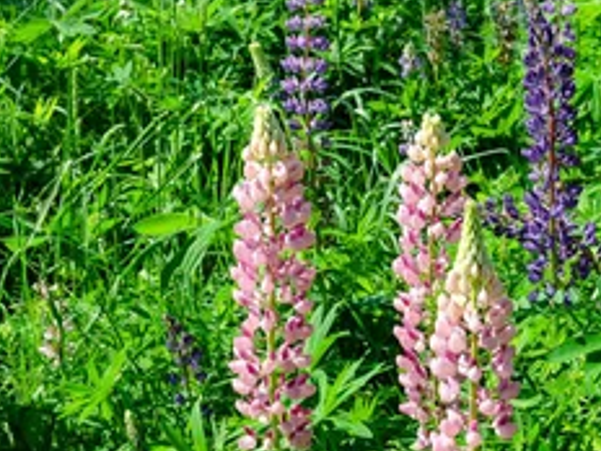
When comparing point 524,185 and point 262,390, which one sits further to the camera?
point 524,185

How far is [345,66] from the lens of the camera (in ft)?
15.9

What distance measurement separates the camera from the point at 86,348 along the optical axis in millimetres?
3360

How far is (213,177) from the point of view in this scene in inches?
160

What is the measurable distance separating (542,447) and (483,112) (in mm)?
2141

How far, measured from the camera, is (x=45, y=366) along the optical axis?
3.33 metres

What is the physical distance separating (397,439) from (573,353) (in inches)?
22.5

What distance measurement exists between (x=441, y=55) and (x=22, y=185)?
51.8 inches

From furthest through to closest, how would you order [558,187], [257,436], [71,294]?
[71,294] > [558,187] > [257,436]

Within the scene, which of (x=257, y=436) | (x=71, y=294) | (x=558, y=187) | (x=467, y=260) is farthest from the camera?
(x=71, y=294)

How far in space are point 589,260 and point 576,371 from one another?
0.62 metres

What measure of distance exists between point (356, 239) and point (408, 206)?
3.43 ft

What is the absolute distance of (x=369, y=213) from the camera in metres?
3.80

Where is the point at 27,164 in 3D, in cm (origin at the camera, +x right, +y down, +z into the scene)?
(-75, -17, 435)

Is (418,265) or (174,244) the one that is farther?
(174,244)

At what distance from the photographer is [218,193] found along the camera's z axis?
161 inches

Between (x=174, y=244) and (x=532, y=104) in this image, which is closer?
(x=532, y=104)

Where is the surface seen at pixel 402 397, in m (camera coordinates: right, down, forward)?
(0.21, 0.36, 3.16)

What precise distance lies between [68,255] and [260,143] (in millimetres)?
1807

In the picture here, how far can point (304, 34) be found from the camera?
3980mm

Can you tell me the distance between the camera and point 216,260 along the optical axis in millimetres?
3870

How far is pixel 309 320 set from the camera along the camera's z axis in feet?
8.37

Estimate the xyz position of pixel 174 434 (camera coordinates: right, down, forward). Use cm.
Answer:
(-22, 36, 268)
